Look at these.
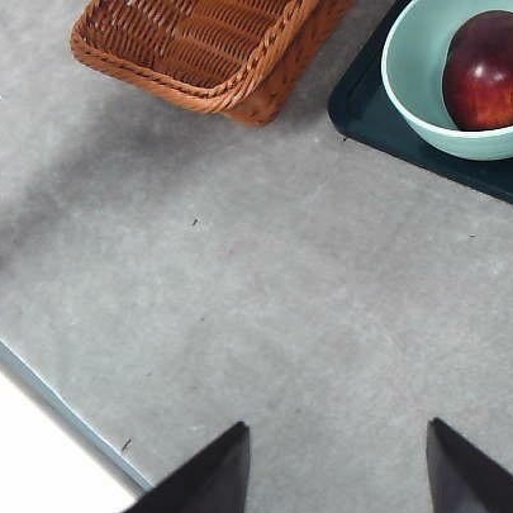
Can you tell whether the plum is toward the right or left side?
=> right
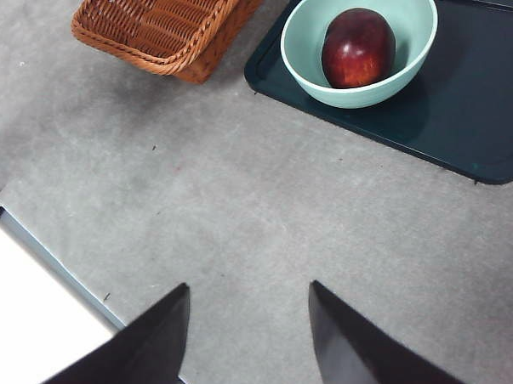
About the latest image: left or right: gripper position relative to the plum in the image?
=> left
